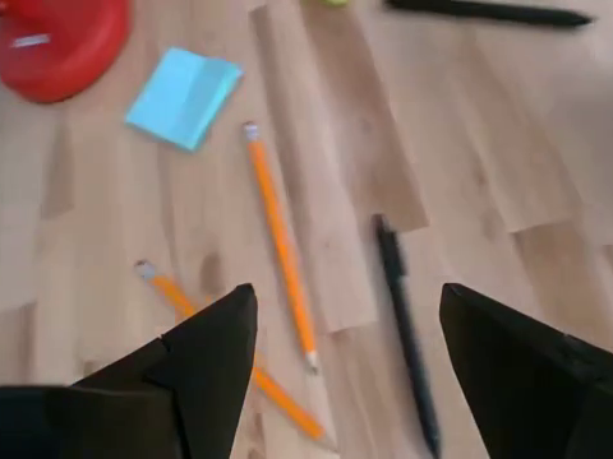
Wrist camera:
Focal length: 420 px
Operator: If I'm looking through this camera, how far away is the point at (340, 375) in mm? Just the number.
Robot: 250
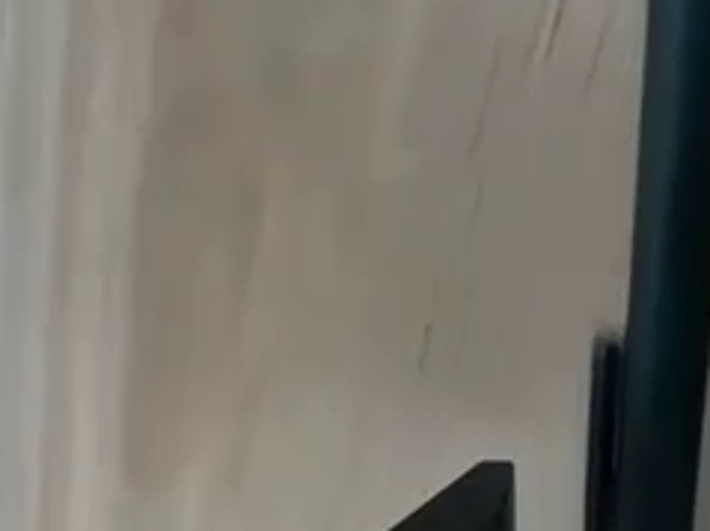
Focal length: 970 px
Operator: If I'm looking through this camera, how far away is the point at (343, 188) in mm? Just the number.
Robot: 116
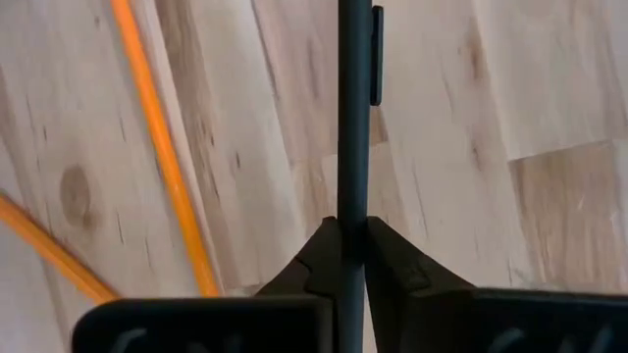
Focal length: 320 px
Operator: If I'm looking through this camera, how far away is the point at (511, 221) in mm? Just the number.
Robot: 127
